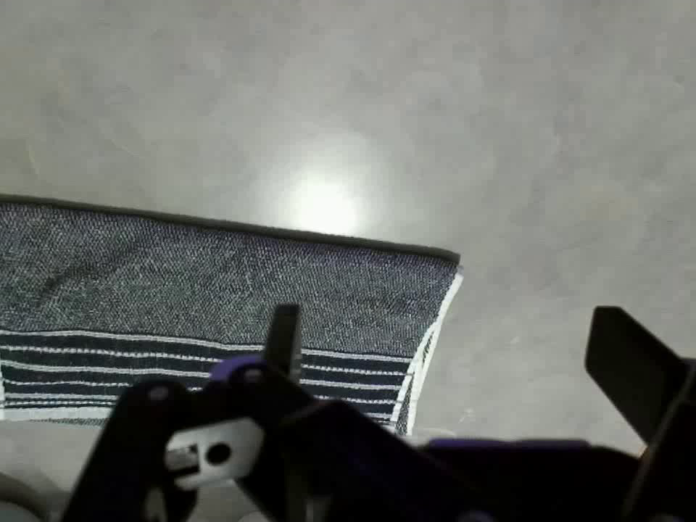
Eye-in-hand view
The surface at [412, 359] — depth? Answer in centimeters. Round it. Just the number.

55

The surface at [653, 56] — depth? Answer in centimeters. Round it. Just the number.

43

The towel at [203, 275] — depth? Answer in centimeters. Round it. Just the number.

47

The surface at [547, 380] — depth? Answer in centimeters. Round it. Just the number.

61

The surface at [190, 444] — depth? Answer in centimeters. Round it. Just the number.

11

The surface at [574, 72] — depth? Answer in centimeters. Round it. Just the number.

43

